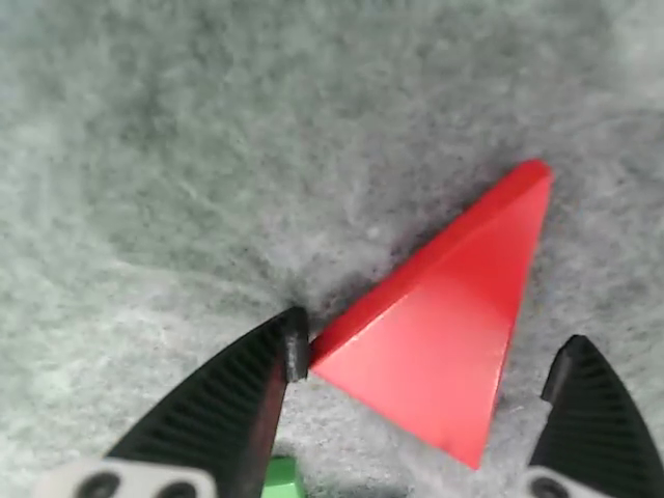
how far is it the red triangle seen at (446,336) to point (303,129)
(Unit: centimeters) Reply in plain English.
5.6cm
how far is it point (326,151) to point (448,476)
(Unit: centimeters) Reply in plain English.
12.5cm
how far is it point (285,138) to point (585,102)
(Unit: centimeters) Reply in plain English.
5.9cm
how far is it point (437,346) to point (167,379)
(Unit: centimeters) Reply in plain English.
7.2cm
